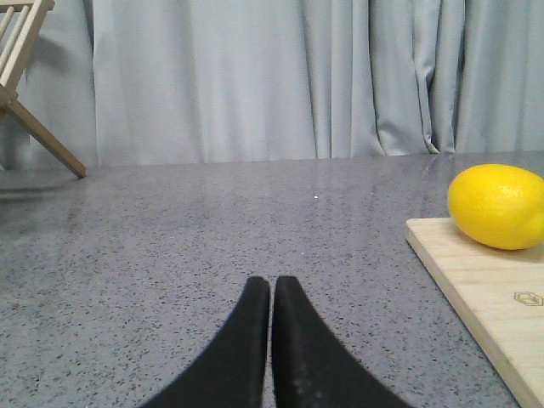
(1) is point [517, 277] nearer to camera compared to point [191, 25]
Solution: yep
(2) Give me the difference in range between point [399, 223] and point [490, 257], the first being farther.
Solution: 12.0 cm
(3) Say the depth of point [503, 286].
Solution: 28.2 cm
